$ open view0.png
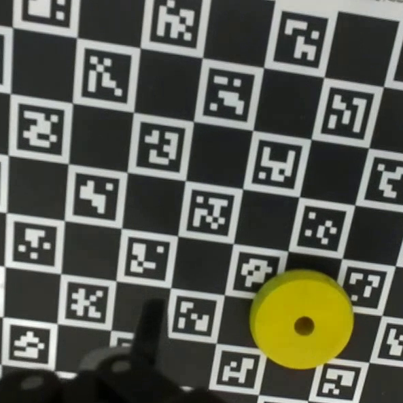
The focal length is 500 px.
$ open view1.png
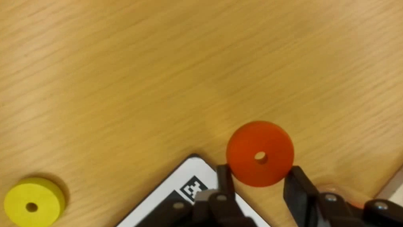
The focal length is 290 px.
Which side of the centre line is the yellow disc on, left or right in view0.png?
right

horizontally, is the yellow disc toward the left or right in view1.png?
left

